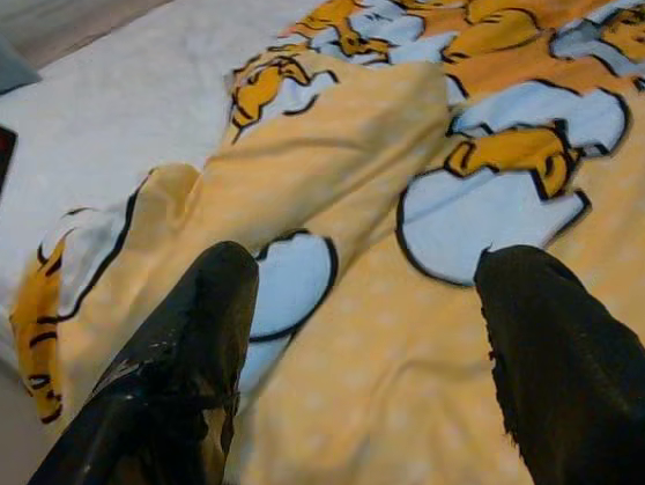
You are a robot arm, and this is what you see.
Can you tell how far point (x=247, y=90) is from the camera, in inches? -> 20.6 inches, roughly.
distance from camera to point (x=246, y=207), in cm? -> Approximately 34.8 centimeters.
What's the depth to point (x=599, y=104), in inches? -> Roughly 14.8 inches.
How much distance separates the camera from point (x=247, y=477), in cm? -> I'd say 26.8 centimeters.
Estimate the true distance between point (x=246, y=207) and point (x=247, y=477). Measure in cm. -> I get 17.7 centimeters.
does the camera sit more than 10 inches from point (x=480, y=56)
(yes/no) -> Yes.
